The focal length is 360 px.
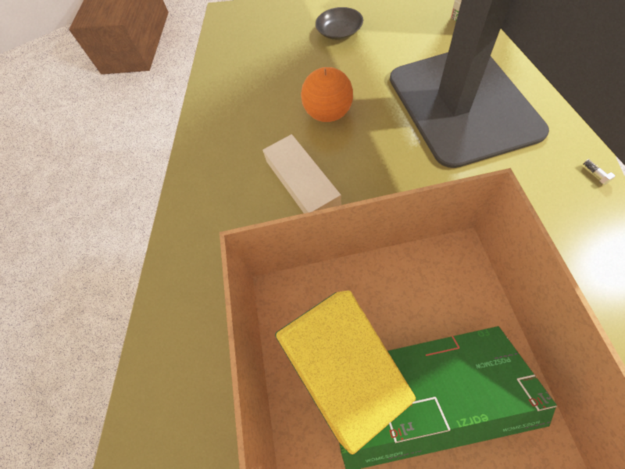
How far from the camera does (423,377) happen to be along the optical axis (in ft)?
1.14

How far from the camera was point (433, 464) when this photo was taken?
0.36 metres

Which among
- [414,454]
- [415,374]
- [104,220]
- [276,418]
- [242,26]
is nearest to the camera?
[414,454]

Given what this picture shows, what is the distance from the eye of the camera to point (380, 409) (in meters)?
0.29

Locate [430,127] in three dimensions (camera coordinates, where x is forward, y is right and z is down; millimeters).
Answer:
(541, 175, -158)

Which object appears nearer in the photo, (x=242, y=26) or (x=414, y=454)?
(x=414, y=454)

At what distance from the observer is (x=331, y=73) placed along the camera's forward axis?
0.53 metres

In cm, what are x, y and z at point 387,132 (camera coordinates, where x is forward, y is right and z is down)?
(55.8, 11.4, -15.6)

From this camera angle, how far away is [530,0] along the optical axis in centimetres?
38.0

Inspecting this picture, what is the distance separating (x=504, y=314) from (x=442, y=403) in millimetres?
149

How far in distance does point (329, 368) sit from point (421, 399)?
10.4cm

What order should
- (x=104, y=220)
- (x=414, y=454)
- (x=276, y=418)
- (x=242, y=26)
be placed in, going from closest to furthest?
(x=414, y=454) < (x=276, y=418) < (x=242, y=26) < (x=104, y=220)

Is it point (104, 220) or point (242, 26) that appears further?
point (104, 220)

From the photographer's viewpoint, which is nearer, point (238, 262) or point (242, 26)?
point (238, 262)

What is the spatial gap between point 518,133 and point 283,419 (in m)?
0.49

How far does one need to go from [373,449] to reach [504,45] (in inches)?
25.69

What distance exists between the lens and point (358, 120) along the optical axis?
1.885 feet

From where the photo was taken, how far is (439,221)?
433mm

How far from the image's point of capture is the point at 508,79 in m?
0.57

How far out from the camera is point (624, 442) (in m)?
0.29

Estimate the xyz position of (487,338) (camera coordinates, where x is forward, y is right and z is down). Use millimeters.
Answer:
(371, 179, 106)

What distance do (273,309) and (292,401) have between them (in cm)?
10.5

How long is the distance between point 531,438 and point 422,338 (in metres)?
0.14
